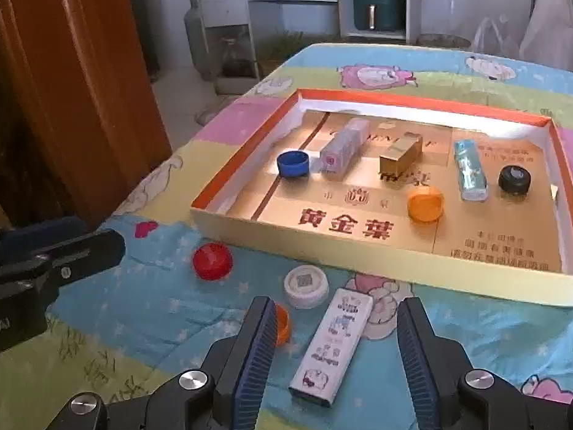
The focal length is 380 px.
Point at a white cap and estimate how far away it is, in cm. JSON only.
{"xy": [306, 286], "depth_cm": 24.7}
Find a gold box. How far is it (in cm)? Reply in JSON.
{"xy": [401, 155], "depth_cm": 33.3}
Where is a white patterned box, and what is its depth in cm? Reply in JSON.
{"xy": [333, 344], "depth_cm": 21.4}
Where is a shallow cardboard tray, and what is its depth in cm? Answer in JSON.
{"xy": [390, 265], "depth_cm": 24.9}
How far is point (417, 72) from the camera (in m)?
0.551
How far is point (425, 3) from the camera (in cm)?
185.2
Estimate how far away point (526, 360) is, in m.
0.200
